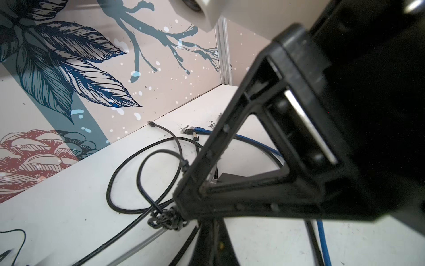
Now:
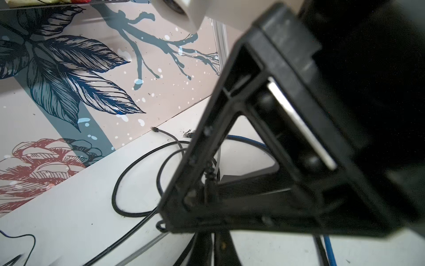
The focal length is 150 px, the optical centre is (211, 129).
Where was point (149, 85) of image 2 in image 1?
[146, 78]
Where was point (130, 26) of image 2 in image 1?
[128, 15]
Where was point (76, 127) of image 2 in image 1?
[69, 118]
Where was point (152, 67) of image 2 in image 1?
[150, 60]
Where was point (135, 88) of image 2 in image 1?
[132, 81]
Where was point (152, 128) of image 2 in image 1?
[148, 123]
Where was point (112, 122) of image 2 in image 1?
[107, 115]
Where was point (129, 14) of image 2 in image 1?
[127, 2]
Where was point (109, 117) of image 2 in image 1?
[104, 110]
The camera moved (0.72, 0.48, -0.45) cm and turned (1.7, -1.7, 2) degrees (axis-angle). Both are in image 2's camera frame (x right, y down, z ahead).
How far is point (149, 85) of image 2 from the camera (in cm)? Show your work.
Match in image 1: (146, 78)
Lens distortion: small
With the camera's turn undone = (146, 78) rotated by (-1.7, 1.7, -2) degrees = (150, 86)
Disparity in x = 150 - 149 = 1 px, too small to triangulate
Estimated depth ≈ 54.2 cm
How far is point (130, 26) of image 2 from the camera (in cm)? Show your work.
Match in image 1: (128, 15)
Lens distortion: small, but non-square pixels can throw off triangulation
Estimated depth ≈ 46.7 cm
